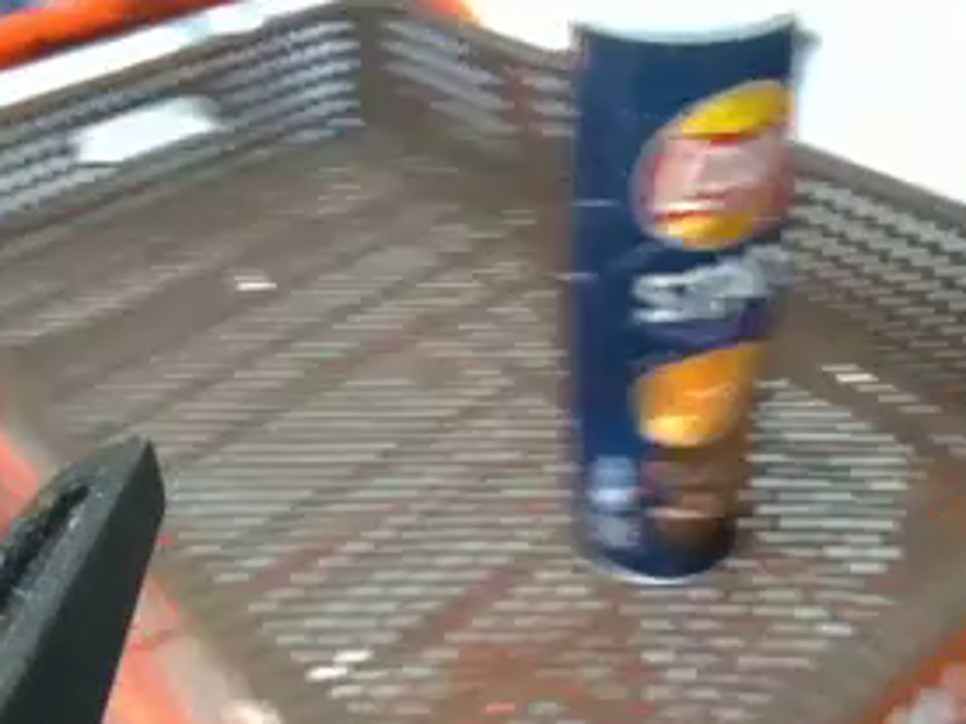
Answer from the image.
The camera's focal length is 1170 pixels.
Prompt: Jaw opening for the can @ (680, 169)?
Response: 2.3 inches

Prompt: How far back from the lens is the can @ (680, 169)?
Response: 12.2 inches

